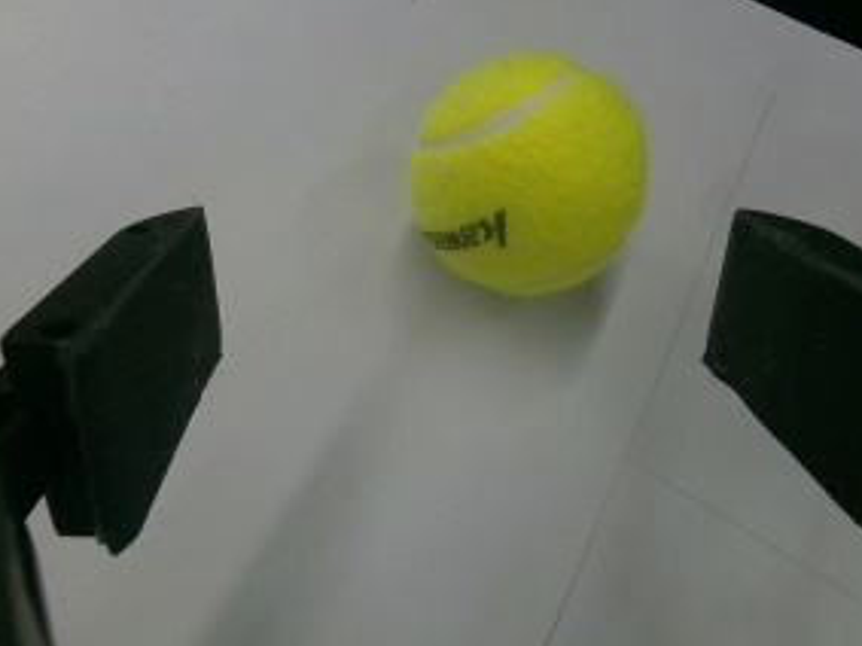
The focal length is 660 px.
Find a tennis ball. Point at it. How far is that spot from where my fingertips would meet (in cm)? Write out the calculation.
Where the fingertips would meet: at (451, 276), depth ≈ 10.8 cm
Tennis ball: at (528, 159), depth ≈ 15.8 cm
Ahead = object depth − fingertip depth = 15.8 − 10.8 = 5.0 cm
Right of the fingertips ≈ 2.1 cm
Down from the fingertips ≈ -3.0 cm
Distance = √(ahead² + right² + down²) = √(5.0² + 2.1² + (-3.0)²) = 6.2 cm
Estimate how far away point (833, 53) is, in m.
0.305
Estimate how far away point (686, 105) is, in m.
0.270
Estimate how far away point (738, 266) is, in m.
0.099
